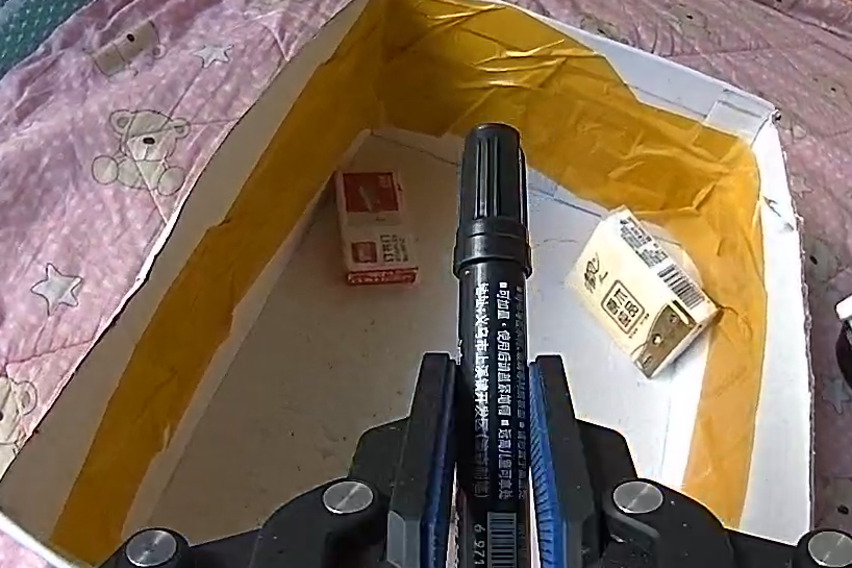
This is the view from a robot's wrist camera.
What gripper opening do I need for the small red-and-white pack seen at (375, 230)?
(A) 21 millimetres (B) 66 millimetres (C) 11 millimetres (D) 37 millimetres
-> D
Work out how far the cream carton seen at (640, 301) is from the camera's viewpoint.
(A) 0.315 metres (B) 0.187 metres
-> A
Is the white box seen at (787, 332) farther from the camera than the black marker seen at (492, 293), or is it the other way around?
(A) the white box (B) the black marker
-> A
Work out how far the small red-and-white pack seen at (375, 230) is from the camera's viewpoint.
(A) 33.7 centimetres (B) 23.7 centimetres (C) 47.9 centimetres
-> A
